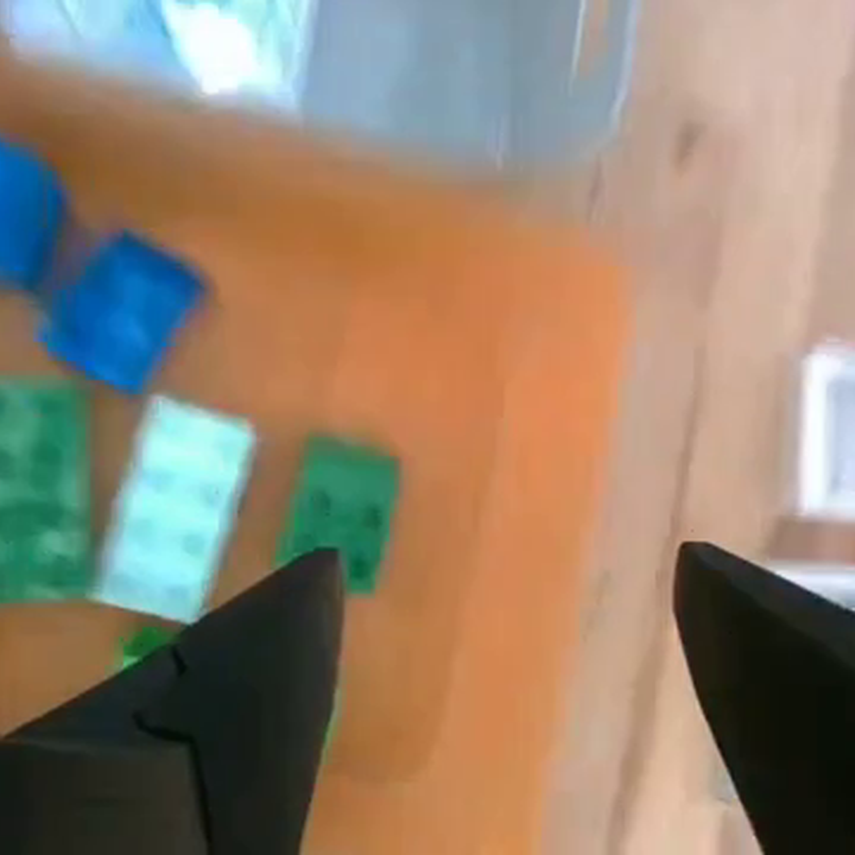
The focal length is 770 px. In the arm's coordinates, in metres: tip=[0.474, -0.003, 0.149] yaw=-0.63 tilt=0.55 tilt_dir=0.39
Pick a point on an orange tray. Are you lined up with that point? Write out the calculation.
Orange tray: pixel (452, 357)
Spot straight below the gripper: (323, 545)
Gap right in the image: about 0.045 m
Gap up in the image: about 0.066 m
Image right, in the arm's axes = (cos(yaw), sin(yaw)) = (cos(-0.63), sin(-0.63)) = (0.808, -0.589)
Image up, in the arm's axes = (-sin(yaw), cos(yaw)) = (0.589, 0.808)
Move = gap right * image right + gap up * image up = 0.045 * (0.808, -0.589) + 0.066 * (0.589, 0.808) = (0.075, 0.027) m
New position = tip + move = (0.474, -0.003) + (0.075, 0.027) = (0.549, 0.024) m
Distance to move = sqrt(0.075^2 + 0.027^2) = 0.080 m
Lined up (within 0.02 m)? 0.080 >= 0.02, so no
